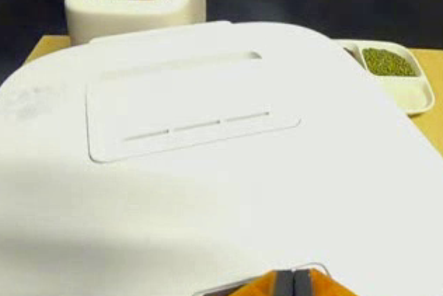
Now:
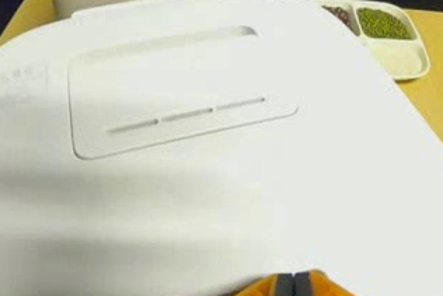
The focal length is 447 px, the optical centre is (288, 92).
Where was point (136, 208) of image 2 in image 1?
[146, 211]
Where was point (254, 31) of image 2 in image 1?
[260, 55]
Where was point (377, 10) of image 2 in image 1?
[382, 50]
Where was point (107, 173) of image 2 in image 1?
[119, 177]
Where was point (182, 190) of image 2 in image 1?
[190, 194]
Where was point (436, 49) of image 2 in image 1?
[441, 85]
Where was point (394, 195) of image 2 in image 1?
[393, 199]
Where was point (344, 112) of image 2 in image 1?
[344, 127]
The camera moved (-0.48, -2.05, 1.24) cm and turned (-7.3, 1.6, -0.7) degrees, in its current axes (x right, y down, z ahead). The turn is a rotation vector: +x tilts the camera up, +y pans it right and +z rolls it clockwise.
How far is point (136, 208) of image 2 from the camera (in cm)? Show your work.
Match in image 1: (146, 211)
Lens distortion: too large to triangulate
Estimated depth ≈ 17.1 cm
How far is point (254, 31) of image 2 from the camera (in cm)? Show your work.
Match in image 1: (260, 55)
Lens distortion: too large to triangulate
Estimated depth ≈ 26.8 cm
